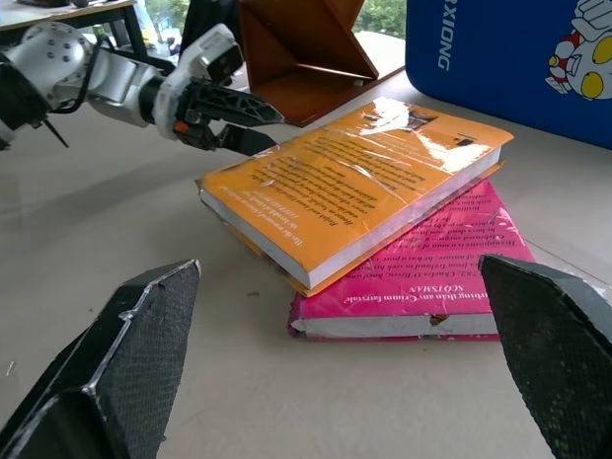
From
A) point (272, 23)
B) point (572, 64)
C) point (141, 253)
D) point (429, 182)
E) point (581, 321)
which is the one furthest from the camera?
point (272, 23)

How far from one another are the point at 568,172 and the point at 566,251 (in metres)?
0.118

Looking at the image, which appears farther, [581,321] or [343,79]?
[343,79]

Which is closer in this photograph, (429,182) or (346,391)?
(346,391)

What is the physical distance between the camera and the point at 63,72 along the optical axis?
0.336m

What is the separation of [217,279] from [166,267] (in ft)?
0.726

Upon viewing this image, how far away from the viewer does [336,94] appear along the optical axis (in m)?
0.566

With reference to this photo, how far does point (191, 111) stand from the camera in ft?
1.108

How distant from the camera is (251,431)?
21.1 centimetres

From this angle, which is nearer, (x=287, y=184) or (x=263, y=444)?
(x=263, y=444)

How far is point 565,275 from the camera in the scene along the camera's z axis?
3.05 inches

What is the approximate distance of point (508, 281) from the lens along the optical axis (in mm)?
88

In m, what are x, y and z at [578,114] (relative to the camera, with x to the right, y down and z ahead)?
(0.281, -0.118, 0.400)

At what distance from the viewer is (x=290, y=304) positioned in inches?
10.80

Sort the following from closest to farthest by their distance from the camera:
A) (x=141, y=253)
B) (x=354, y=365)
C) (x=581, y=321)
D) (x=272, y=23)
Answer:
1. (x=581, y=321)
2. (x=354, y=365)
3. (x=141, y=253)
4. (x=272, y=23)

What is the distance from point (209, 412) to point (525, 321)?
0.192 meters

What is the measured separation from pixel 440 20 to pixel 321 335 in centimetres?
42.2

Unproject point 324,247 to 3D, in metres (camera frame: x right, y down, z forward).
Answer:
(0.011, 0.011, 0.244)

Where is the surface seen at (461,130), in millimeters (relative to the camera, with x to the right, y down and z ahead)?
(135, -86, 338)

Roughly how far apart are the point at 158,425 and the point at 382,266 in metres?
0.208

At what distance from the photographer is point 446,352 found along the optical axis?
9.46 inches

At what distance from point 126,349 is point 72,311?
27.2 cm

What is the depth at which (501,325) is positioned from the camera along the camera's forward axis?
90mm
